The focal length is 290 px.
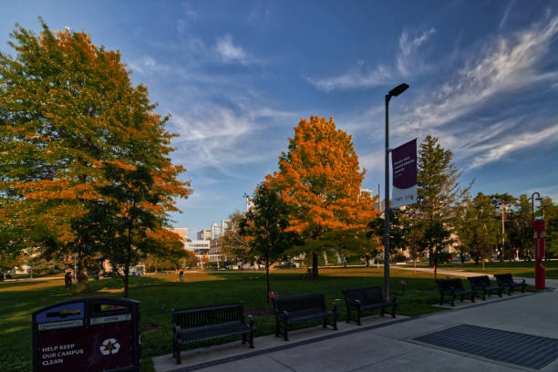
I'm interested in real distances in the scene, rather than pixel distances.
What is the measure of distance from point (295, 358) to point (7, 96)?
1986 cm

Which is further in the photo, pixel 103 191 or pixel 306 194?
pixel 306 194

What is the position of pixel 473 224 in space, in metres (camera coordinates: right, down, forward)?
(31.63, 6.30, 46.69)

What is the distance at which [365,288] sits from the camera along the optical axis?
964 centimetres

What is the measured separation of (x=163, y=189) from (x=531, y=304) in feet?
61.2

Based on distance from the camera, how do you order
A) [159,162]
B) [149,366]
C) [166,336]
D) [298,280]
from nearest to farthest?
1. [149,366]
2. [166,336]
3. [159,162]
4. [298,280]

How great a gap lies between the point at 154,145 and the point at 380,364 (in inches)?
752

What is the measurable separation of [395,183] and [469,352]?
17.5 ft

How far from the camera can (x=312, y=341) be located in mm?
7113

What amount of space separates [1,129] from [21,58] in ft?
16.5

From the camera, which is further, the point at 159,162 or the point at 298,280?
the point at 298,280

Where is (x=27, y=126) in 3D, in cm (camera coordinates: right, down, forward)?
(-1362, -324, 1559)

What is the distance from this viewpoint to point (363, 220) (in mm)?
22578

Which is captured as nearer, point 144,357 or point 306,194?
point 144,357

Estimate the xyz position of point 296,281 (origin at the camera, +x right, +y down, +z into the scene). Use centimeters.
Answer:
(150, 805, 2428)

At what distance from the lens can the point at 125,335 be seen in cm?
509

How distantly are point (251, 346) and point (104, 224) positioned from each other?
5474 mm

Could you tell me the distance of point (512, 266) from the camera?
135 ft

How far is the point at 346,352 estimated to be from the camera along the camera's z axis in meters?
6.29

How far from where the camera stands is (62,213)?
1547 centimetres

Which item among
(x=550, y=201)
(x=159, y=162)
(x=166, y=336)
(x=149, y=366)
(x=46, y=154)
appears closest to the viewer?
(x=149, y=366)

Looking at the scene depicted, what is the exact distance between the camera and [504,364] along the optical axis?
555cm

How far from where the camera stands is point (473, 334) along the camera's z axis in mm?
7535
